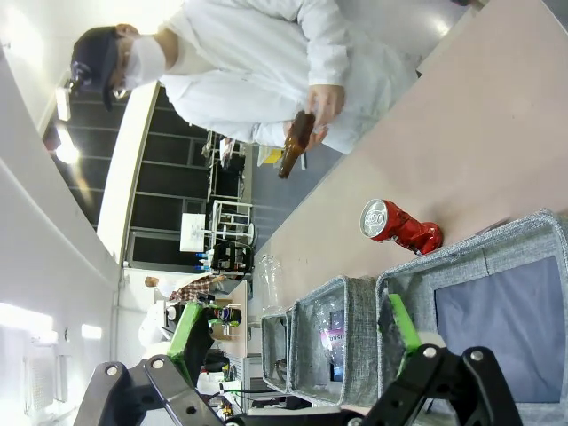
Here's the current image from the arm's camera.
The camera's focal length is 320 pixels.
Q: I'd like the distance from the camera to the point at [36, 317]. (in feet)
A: 7.1
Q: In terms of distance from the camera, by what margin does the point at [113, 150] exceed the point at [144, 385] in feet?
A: 17.8
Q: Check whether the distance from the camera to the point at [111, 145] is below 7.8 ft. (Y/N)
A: N.
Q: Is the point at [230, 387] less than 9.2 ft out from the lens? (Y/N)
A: Y.
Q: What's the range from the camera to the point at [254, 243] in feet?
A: 17.1
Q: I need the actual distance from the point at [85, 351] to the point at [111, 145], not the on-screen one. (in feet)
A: 12.8
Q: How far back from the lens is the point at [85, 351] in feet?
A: 10.7
